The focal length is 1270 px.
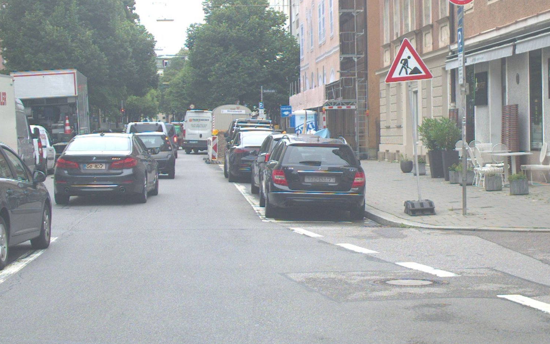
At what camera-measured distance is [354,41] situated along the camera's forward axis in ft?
218

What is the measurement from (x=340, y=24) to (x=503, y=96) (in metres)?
26.9

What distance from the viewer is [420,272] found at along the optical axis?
13560 millimetres

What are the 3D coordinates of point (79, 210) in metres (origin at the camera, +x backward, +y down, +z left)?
(-24.13, 0.73, 3.74)

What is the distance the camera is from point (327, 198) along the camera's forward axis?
70.6 feet

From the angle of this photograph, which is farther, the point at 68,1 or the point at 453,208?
the point at 68,1

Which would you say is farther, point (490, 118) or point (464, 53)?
point (464, 53)

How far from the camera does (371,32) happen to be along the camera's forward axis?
60499mm

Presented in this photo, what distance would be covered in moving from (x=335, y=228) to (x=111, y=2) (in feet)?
161

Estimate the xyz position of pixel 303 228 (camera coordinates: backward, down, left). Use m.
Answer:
(-19.79, 0.87, -0.45)

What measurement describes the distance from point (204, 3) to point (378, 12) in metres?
23.5

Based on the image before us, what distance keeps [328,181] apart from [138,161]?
514 centimetres

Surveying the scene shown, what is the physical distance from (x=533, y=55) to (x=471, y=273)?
1844 cm

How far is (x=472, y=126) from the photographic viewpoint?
125 feet

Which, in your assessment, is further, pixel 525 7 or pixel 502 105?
pixel 502 105

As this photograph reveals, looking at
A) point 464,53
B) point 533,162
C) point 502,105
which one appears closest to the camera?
point 533,162

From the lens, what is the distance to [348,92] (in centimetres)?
6879

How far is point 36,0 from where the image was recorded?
66.7m

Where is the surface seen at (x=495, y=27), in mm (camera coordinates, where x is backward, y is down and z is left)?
(-34817, -3942, -6062)

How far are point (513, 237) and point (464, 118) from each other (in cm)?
2096

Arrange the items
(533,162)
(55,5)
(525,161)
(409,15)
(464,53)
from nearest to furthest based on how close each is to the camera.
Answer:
1. (525,161)
2. (533,162)
3. (464,53)
4. (409,15)
5. (55,5)

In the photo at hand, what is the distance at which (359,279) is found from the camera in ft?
41.7

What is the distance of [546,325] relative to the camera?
395 inches
